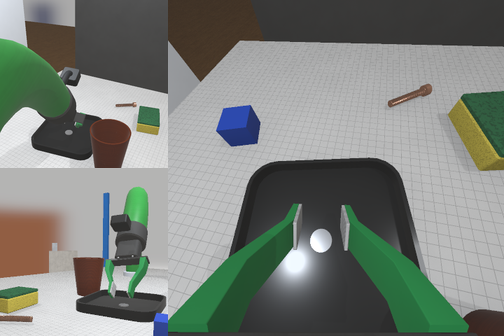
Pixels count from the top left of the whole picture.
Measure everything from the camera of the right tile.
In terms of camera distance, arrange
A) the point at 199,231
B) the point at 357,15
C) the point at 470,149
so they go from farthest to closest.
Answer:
the point at 357,15
the point at 470,149
the point at 199,231

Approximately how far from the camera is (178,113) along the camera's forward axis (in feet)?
0.801

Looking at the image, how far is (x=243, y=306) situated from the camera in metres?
0.069

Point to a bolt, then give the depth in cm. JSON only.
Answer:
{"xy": [407, 97], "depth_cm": 23.6}

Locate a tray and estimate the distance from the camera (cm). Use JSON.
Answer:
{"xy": [334, 272], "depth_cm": 13.7}

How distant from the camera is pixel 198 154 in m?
0.203

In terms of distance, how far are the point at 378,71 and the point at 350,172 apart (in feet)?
0.686

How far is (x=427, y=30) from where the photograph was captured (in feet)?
1.330

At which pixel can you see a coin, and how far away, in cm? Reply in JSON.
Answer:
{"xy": [321, 240], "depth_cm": 14.8}

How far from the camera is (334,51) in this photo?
0.324 metres

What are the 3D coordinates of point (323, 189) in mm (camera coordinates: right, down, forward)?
(-15, 24, 174)

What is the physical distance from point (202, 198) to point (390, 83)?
0.312m

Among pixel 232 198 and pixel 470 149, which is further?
pixel 470 149

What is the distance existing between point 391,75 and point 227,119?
0.264 m

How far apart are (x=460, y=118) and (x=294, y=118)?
8.48 inches

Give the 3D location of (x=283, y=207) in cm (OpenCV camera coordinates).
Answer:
(-5.7, 4.2, 16.5)

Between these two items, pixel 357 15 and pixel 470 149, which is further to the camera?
pixel 357 15

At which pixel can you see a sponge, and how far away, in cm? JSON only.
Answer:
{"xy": [500, 131], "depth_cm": 17.3}

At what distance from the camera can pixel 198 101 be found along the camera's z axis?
25.7cm

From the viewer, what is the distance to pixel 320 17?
0.408 m

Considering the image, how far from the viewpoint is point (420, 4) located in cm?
36.8

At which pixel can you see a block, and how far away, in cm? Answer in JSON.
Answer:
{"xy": [239, 126], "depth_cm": 18.5}
